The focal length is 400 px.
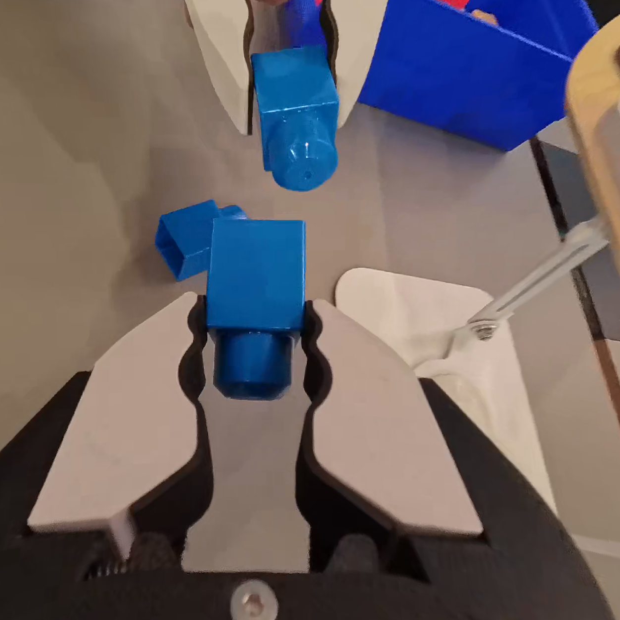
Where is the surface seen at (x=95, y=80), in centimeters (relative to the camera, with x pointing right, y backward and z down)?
(-16.2, -28.2, -16.8)

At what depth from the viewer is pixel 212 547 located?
0.661ft

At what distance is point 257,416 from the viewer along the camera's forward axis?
242 millimetres

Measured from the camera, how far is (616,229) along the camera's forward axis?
18.6 cm

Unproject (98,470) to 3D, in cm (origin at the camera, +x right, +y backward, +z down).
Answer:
(-3.8, -6.5, 2.9)

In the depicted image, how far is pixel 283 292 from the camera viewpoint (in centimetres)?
12.7

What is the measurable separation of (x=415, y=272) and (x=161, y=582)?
33.0 centimetres

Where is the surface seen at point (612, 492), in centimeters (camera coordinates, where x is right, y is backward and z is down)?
(23.6, -35.7, 14.9)

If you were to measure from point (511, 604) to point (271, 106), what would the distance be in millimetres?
163

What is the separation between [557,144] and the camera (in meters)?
0.556

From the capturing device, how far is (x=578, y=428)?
0.368 m

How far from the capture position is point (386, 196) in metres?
0.375

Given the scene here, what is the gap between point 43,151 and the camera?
242 mm

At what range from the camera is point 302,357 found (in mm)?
272
